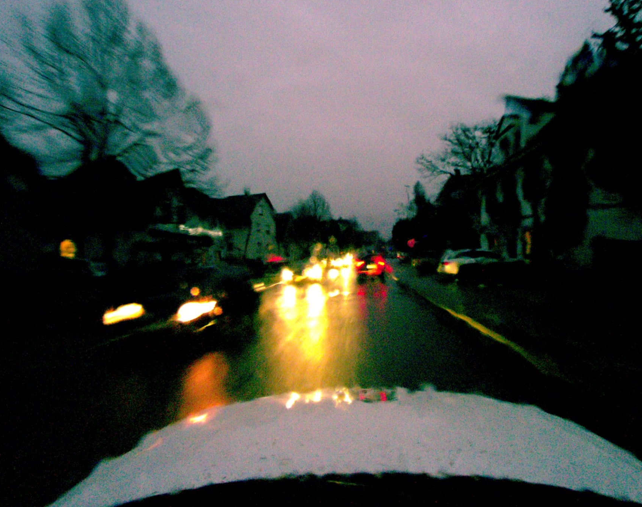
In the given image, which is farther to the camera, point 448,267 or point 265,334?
point 448,267

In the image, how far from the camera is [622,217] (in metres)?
14.6

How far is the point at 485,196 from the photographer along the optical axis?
82.2ft

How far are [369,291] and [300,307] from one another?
34.3 ft

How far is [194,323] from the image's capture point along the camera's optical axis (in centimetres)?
720

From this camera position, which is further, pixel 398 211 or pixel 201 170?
pixel 398 211

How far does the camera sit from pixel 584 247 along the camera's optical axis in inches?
583

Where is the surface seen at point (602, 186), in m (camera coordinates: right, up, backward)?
(12.41, 2.92, -14.67)

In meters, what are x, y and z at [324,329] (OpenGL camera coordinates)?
(0.09, -1.54, -7.41)

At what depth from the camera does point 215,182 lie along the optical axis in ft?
44.4

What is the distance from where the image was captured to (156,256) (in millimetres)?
27628

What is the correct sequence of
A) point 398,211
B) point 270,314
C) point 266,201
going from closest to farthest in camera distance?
point 270,314
point 398,211
point 266,201

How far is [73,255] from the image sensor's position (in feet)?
93.5

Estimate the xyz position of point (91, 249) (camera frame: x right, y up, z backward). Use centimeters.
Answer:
(-1622, 26, -2803)

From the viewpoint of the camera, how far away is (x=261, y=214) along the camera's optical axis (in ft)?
177

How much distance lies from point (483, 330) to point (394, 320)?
2163 millimetres

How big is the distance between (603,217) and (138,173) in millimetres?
18437

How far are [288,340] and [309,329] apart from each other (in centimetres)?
79

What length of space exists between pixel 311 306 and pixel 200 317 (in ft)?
14.3

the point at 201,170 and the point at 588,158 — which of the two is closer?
the point at 201,170

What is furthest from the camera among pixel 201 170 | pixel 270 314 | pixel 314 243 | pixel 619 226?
pixel 314 243

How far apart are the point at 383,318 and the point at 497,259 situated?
1140cm

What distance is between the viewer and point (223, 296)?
25.3 ft
